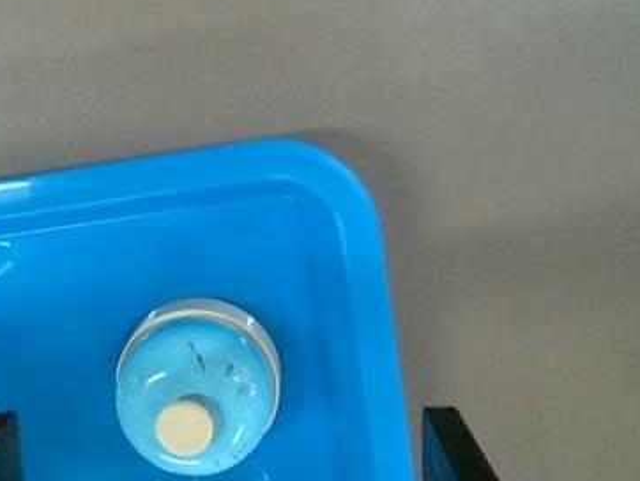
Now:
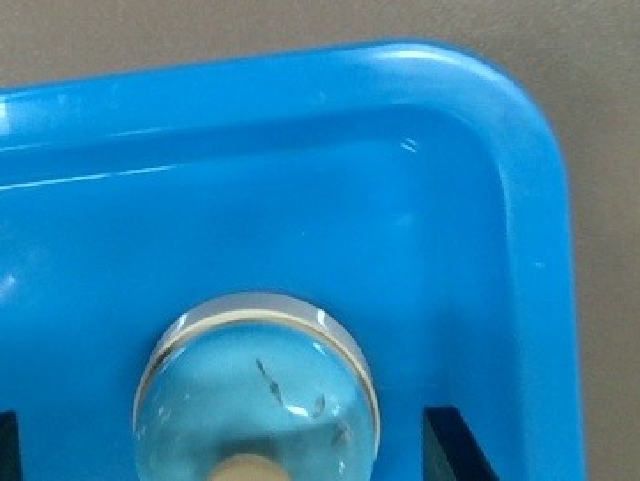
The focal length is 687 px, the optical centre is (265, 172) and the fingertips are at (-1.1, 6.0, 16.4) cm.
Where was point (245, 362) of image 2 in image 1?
[182, 344]
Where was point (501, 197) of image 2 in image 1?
[339, 238]
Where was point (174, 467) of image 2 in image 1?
[139, 413]
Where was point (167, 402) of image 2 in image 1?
[135, 371]
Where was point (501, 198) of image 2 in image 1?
[339, 239]
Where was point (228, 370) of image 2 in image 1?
[171, 350]
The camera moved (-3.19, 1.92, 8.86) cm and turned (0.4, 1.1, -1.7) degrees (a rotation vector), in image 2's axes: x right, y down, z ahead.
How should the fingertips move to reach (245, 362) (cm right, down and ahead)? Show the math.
Match in image 1: (182, 344)
Lens distortion: small
Without the rotation = (182, 344) rotated by (-0.4, -1.1, 1.7) degrees = (163, 347)
Disparity in x = 163 - 245 = -82 px
Pixels from centre = 163 - 265 = -102 px
Depth = (focal length * move right - pixels from centre * move ahead) / disparity = (687 * (-3.19) - (-102) * 8.86) / (-82) = (-2191.53 - (-903.72)) / (-82) = -1287.81 / (-82) = 15.7 cm
Right of the camera = (x - centre x) * depth / focal length = (245 - 265) * 15.7 / 687 = -0.5 cm
Down from the camera = (y - centre y) * depth / focal length = (362 - 172) * 15.7 / 687 = 4.3 cm
Offset = (right, down, depth) - fingertips = (-0.5, 4.3, 15.7) - (-1.1, 6.0, 16.4) = (0.6, -1.7, -0.7) cm
Between the fingers? maybe
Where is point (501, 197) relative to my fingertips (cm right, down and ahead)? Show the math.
Match in image 1: (339, 238)
Lens distortion: small
Without the rotation = (339, 238) rotated by (-0.4, -1.1, 1.7) degrees = (324, 245)
Disparity in x = 324 - 501 = -177 px
Pixels from centre = 324 - 265 = 59 px
Depth = (focal length * move right - pixels from centre * move ahead) / disparity = (687 * (-3.19) - 59 * 8.86) / (-177) = (-2191.53 - 522.74) / (-177) = -2714.27 / (-177) = 15.3 cm
Right of the camera = (x - centre x) * depth / focal length = (501 - 265) * 15.3 / 687 = 5.3 cm
Down from the camera = (y - centre y) * depth / focal length = (197 - 172) * 15.3 / 687 = 0.6 cm
Offset = (right, down, depth) - fingertips = (5.3, 0.6, 15.3) - (-1.1, 6.0, 16.4) = (6.4, -5.4, -1.1) cm
Between the fingers? no
